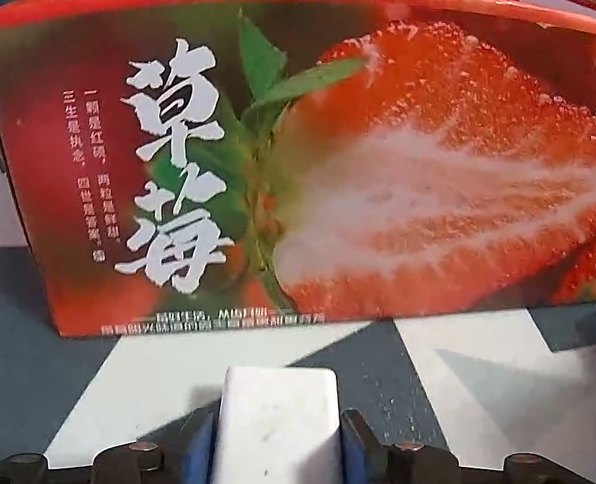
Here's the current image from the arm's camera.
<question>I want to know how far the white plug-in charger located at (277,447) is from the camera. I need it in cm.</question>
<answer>Around 13.1cm.</answer>
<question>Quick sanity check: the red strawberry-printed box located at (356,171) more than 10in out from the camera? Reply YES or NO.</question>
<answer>NO.</answer>
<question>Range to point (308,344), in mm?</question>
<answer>Around 204mm.</answer>
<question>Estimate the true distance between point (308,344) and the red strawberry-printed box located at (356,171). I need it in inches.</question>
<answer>Around 2.8in.</answer>
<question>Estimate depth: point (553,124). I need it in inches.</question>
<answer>Around 6.8in.</answer>
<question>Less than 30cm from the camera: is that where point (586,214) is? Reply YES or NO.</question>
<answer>YES.</answer>
